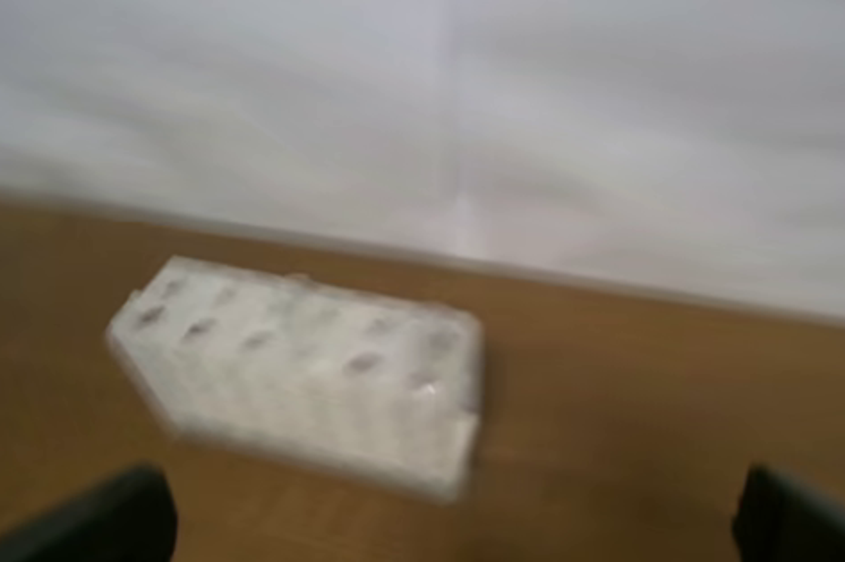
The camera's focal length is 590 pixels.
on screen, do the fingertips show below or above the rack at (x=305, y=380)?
below
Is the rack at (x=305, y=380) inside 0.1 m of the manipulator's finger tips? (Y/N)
N
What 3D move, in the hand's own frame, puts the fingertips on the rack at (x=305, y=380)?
left by 0.074 m, down by 0.084 m and forward by 0.158 m
